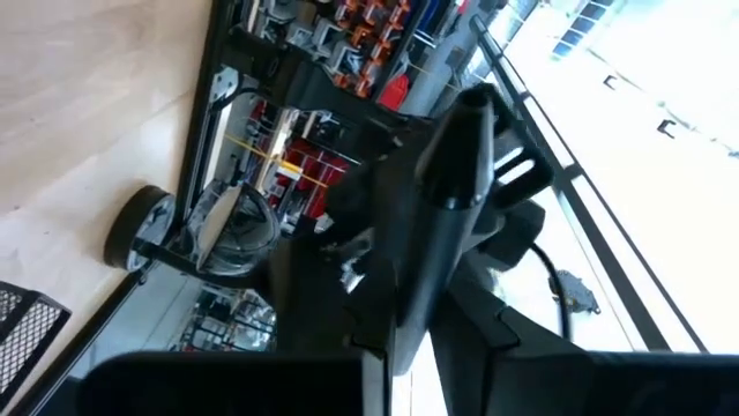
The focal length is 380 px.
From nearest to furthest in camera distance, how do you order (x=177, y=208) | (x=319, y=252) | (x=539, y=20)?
(x=319, y=252)
(x=177, y=208)
(x=539, y=20)

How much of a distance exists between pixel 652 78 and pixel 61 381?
127.28 inches

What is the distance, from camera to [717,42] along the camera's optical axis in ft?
6.969

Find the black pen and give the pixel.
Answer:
(455, 173)

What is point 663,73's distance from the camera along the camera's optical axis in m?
2.425

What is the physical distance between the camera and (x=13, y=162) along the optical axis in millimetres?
278

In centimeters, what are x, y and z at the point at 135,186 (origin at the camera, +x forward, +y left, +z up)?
(49.5, 31.4, 3.0)

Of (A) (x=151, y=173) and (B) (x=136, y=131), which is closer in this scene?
(B) (x=136, y=131)

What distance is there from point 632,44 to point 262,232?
3.341 meters

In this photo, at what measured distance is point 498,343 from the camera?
6.0 centimetres

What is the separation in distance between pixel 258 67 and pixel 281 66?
0.035m

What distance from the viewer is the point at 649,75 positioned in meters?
2.518

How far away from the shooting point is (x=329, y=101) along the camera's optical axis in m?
0.521

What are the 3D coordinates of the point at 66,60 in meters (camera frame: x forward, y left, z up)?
(0.283, 0.232, 0.113)

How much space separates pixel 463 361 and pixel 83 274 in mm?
546

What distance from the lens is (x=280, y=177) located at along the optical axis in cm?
300.5

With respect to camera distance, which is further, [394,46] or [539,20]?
[539,20]

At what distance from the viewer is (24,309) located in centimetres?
21.3
